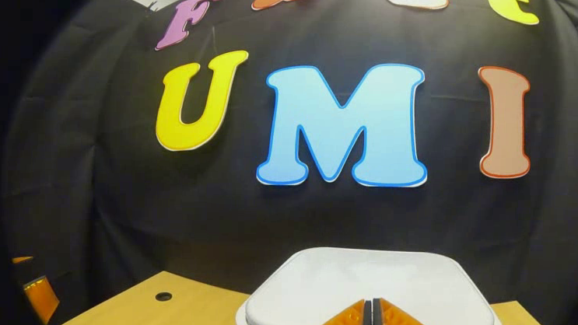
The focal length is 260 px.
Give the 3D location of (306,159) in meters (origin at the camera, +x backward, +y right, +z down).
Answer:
(-0.536, 0.038, -0.009)

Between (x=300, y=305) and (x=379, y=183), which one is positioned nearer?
(x=300, y=305)

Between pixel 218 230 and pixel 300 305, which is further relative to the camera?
pixel 218 230

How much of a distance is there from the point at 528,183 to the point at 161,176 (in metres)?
1.019

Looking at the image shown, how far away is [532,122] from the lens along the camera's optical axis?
1.252 feet

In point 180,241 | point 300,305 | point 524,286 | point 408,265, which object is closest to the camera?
point 300,305

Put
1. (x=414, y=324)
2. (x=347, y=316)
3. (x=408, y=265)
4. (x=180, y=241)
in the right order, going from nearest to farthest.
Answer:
(x=414, y=324) → (x=347, y=316) → (x=408, y=265) → (x=180, y=241)

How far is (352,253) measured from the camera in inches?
11.02

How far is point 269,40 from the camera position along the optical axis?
0.618 metres

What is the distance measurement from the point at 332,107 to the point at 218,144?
305mm

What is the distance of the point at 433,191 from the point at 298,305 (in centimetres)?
43.2

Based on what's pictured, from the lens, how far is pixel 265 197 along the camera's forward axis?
0.578m

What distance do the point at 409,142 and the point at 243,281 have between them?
60.2 cm

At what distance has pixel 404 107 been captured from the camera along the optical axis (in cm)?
46.7

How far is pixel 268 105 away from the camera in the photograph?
0.585 meters

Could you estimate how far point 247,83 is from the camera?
0.614 m

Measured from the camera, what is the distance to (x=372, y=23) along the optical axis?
0.531 meters

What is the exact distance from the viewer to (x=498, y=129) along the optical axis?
1.348 ft

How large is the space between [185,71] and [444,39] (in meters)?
0.738

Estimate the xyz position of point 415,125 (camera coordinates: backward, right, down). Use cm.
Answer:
(-47.0, 26.1, -9.7)

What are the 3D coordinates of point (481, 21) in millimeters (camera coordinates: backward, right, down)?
(-435, 471, -497)

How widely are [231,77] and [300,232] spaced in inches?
19.22

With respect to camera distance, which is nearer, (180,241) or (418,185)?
(418,185)
